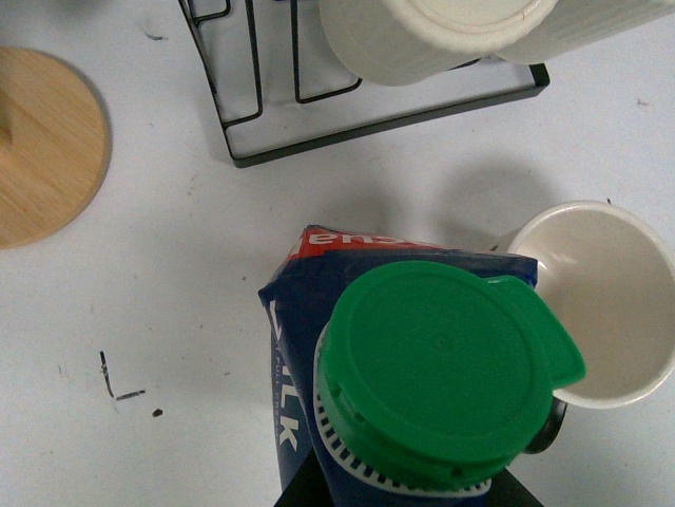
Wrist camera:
point (243, 368) further than 0.1 meters from cam
Options: No | Yes
Yes

Any idea how far the green cap at pixel (443, 370) is from point (275, 255)?
Options: 0.217 meters | 0.387 meters
0.217 meters

What's the as-the-crow-flies distance from point (257, 213) to point (187, 285)?
Options: 0.132 meters | 0.062 meters | 0.280 meters | 0.595 meters
0.062 meters

Camera distance of the green cap at pixel (443, 370)?
Options: 0.056 meters | 0.087 meters
0.056 meters

closest to cam between point (253, 174) and point (293, 273)?
Options: point (293, 273) | point (253, 174)
point (293, 273)

How much farther off is point (187, 285) than point (351, 274)?
Options: 0.172 meters | 0.274 meters | 0.700 meters | 0.438 meters
0.172 meters

Give the depth of point (257, 213) relative to the camera.
Options: 0.061 meters | 0.128 meters | 0.269 meters | 0.565 meters
0.269 meters

